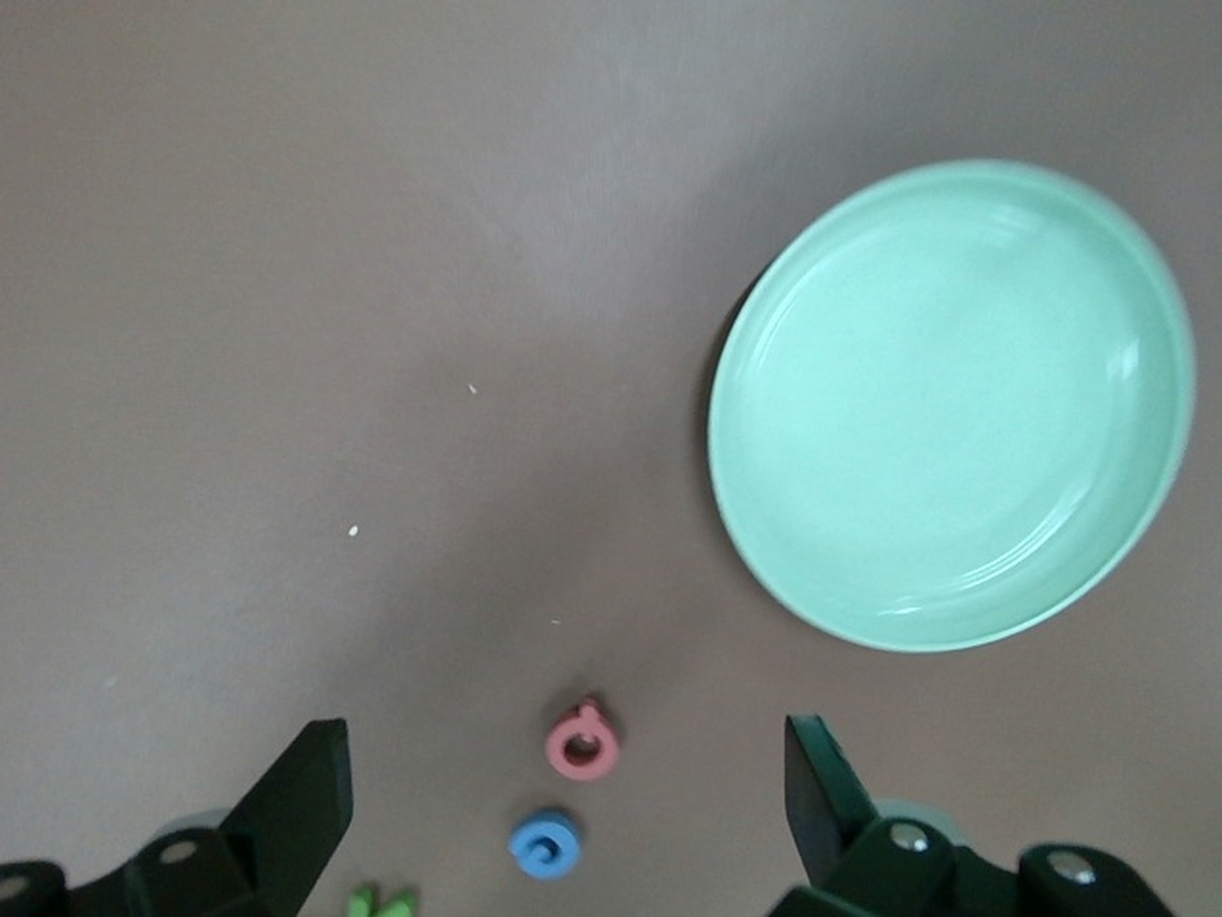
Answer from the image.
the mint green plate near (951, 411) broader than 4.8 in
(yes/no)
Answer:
Yes.
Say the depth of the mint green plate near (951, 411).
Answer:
13 in.
